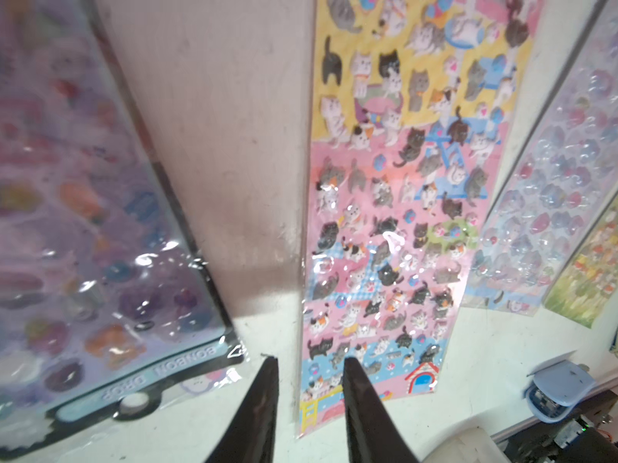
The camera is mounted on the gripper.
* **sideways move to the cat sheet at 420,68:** 42 mm to the right
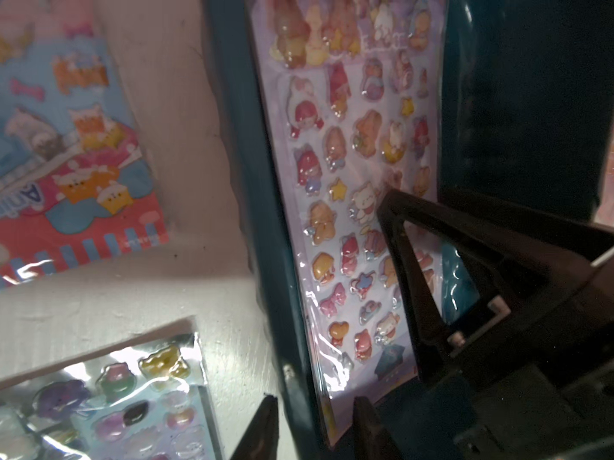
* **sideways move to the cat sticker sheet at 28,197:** 86 mm to the left
